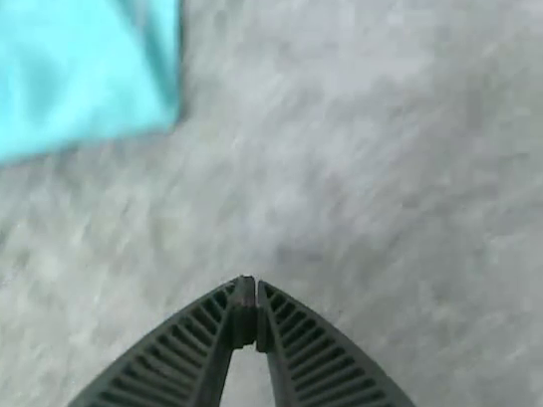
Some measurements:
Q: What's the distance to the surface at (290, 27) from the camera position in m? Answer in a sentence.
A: The camera is 0.175 meters from the surface at (290, 27).
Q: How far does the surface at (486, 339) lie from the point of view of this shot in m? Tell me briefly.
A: Around 0.142 meters.
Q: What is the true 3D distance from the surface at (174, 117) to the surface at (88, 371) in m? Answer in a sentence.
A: The distance is about 0.092 meters.
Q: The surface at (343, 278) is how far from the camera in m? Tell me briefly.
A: About 0.151 meters.
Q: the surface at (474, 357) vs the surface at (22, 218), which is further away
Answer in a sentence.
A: The surface at (22, 218) is further.
